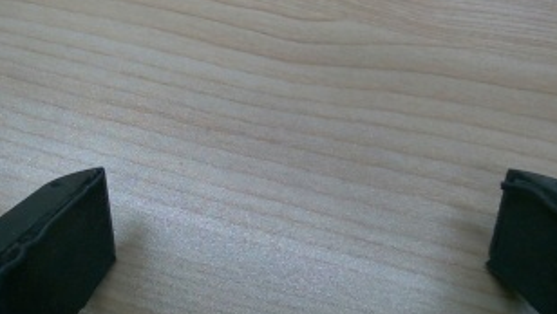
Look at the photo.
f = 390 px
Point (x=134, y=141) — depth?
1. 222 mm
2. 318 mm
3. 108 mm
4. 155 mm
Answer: 3.
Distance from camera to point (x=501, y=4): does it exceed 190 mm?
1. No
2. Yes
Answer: 1.
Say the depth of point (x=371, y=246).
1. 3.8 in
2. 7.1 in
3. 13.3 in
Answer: 1.
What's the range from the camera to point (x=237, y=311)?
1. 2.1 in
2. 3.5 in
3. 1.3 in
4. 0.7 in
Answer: 2.
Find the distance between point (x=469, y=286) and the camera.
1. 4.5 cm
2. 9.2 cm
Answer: 2.
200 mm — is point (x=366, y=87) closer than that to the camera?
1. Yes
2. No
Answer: 1.
